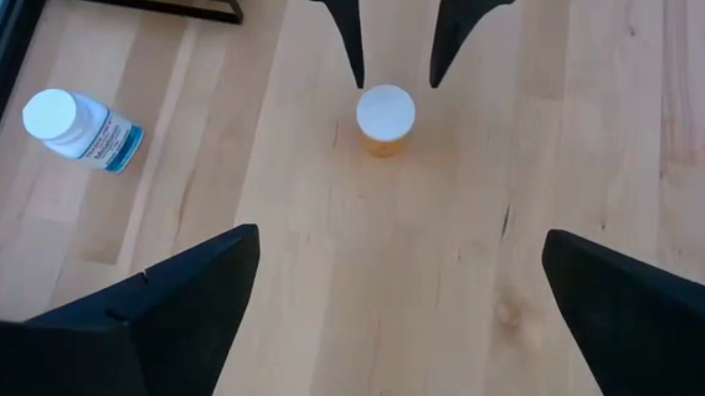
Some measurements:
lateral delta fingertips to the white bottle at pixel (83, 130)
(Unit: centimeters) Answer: Close to 22.7 centimetres left.
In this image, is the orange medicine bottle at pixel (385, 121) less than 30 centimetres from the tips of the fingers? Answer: yes
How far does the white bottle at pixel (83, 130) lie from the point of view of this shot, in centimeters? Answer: Roughly 30.5 centimetres from the viewpoint.
